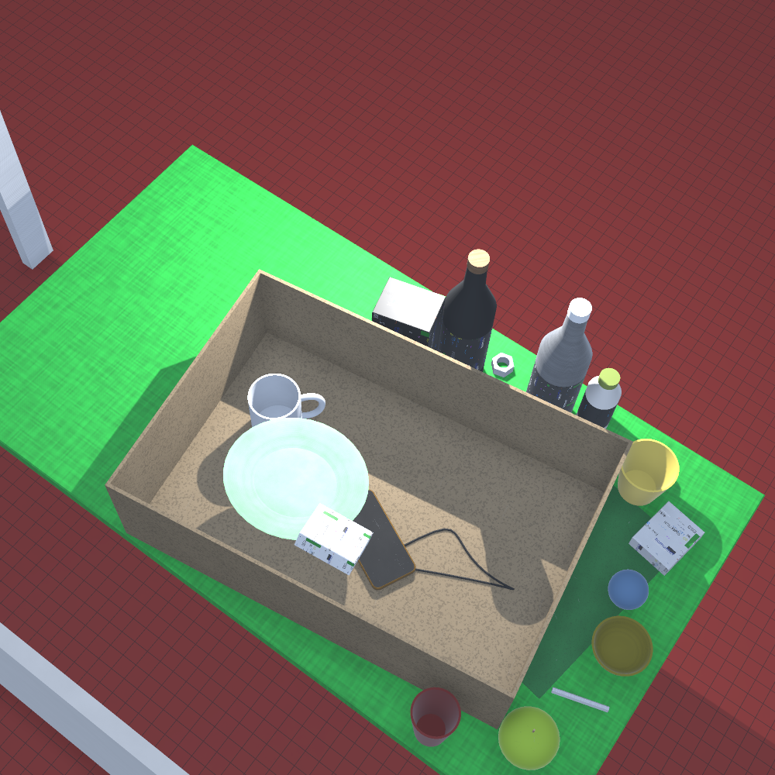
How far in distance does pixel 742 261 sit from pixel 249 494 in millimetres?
1726

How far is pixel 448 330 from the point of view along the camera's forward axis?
165.5cm

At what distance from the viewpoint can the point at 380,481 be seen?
66.65 inches

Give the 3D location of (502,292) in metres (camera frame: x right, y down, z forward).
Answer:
(0.281, -0.232, 2.742)

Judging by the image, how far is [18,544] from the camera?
2.38m

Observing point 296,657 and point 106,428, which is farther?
point 106,428

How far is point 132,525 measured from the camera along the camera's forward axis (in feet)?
5.22

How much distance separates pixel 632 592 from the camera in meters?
1.57

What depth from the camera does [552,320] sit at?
2.71m

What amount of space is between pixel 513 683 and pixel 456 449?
1.192 feet

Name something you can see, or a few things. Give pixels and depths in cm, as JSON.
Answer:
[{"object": "box", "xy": [666, 538], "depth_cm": 163.8}, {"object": "cup", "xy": [647, 472], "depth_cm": 171.2}]

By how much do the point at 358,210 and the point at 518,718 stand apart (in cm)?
166.1

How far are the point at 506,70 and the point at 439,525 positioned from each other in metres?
1.82

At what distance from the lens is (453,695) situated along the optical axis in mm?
1449

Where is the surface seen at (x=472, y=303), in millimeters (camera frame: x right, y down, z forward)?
(120, -119, 1593)

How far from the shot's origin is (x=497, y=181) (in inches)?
114.60

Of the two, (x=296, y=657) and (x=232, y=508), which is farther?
(x=232, y=508)

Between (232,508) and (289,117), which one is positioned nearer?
(232,508)
